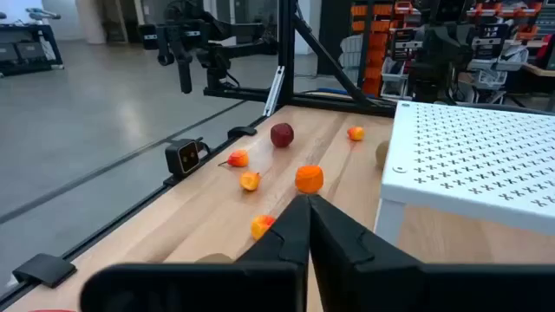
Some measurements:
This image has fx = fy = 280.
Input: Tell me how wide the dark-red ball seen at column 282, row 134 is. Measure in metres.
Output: In reality, the dark-red ball seen at column 282, row 134 is 0.044 m wide.
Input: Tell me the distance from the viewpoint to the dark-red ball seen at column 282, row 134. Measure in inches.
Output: The z-distance from the camera to the dark-red ball seen at column 282, row 134 is 21.4 in.
